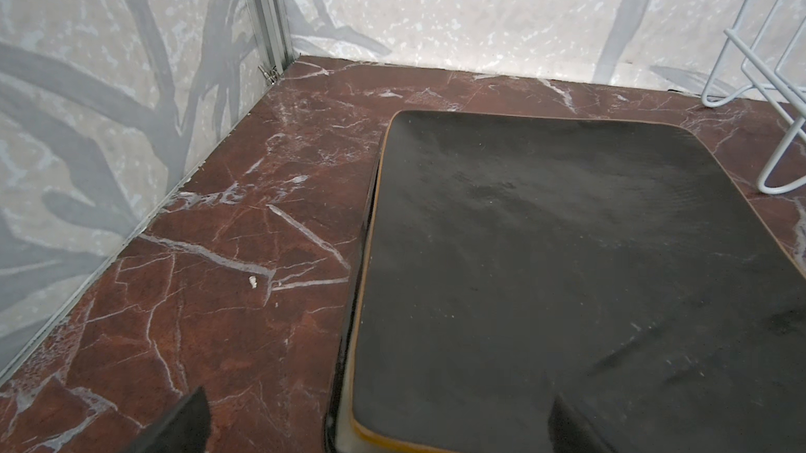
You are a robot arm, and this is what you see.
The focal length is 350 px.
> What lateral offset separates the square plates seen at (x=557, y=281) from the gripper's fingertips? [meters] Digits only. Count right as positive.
+0.084
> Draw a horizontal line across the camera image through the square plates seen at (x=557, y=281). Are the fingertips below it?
yes
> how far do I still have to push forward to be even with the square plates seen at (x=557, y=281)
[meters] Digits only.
0.070
